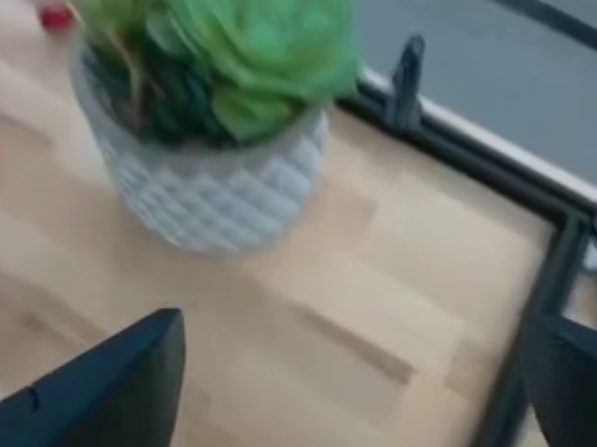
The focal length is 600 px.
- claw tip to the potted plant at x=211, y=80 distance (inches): 6.9
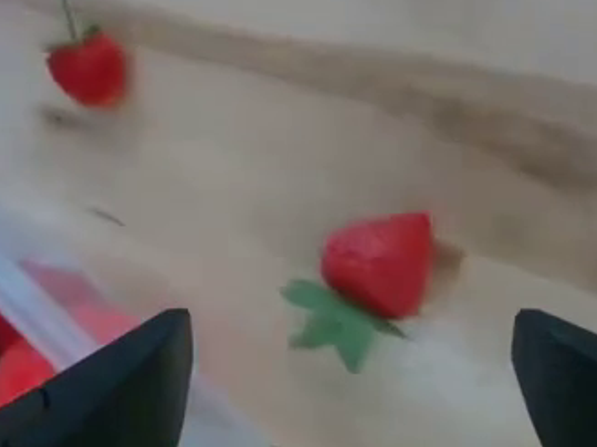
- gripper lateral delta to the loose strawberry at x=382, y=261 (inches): right by 0.4
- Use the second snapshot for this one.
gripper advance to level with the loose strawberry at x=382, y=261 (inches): 2.3
